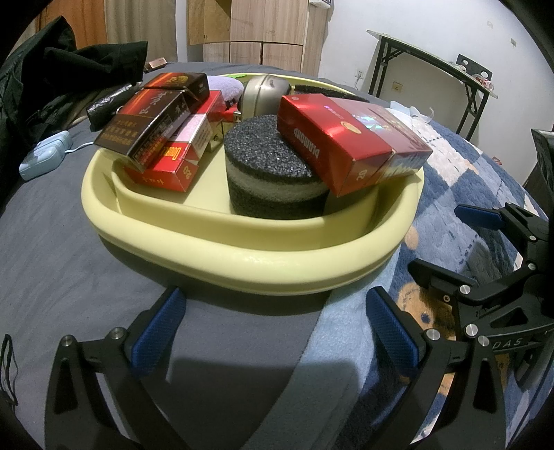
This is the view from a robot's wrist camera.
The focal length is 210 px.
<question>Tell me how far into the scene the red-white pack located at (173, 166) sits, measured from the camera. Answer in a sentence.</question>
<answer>From where the picture was taken, the red-white pack located at (173, 166) is about 12.5 cm away.</answer>
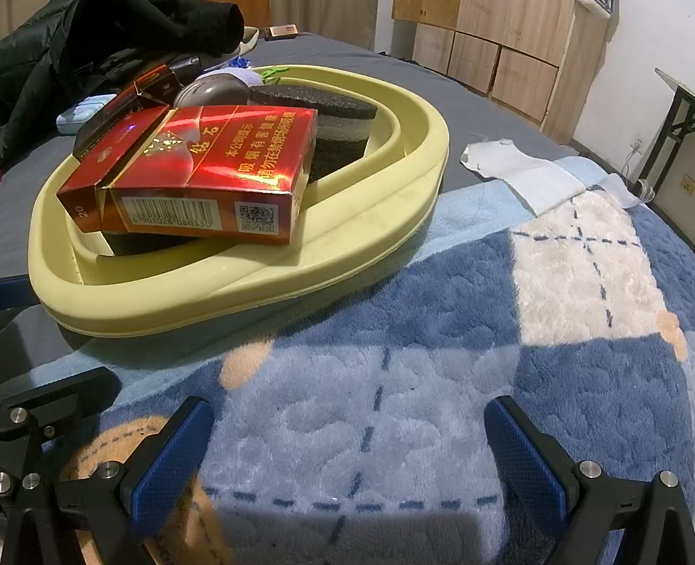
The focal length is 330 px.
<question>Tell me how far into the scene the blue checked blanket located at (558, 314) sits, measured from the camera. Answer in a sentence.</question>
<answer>From where the picture was taken, the blue checked blanket located at (558, 314) is about 12.2 cm away.</answer>
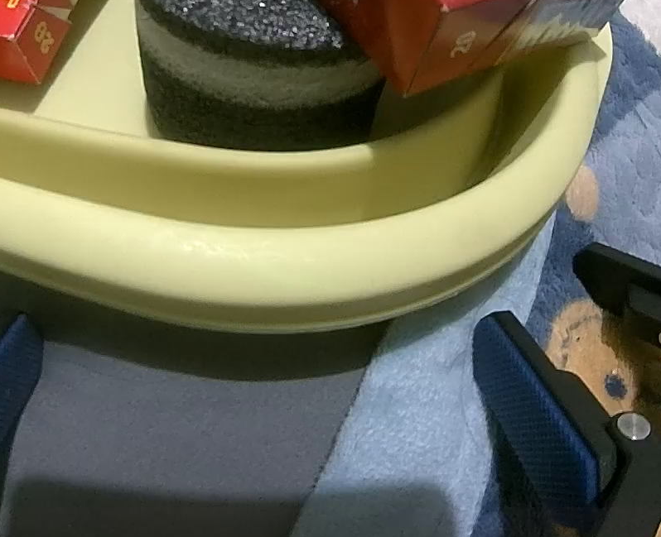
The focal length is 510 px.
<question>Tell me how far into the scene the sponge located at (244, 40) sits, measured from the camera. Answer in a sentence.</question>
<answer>From where the picture was taken, the sponge located at (244, 40) is about 8.6 cm away.</answer>
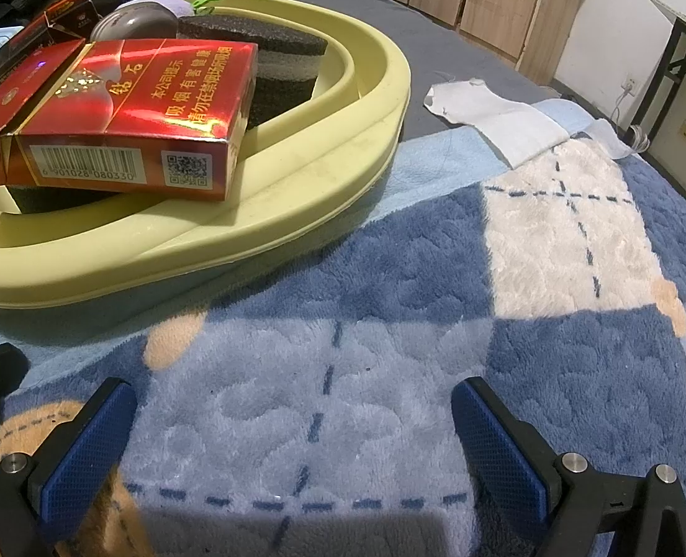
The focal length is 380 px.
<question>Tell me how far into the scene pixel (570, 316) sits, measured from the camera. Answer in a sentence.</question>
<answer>From where the picture was taken, pixel (570, 316) is about 12.6 cm away.</answer>
